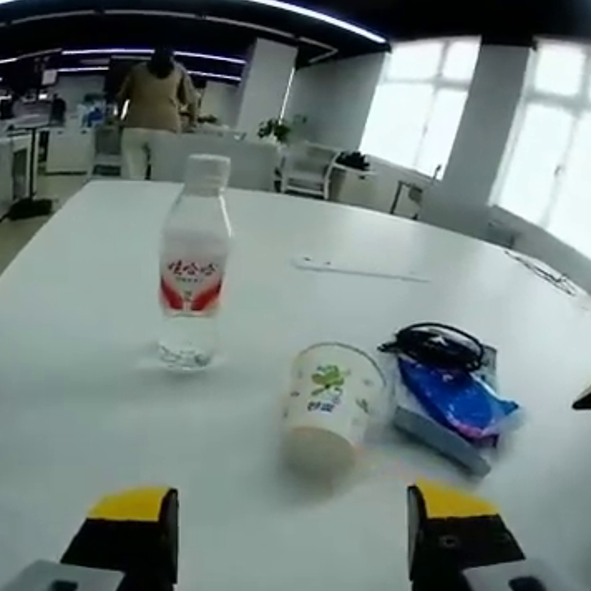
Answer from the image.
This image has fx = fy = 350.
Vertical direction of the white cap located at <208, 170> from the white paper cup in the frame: up
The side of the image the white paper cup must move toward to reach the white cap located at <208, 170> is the left.
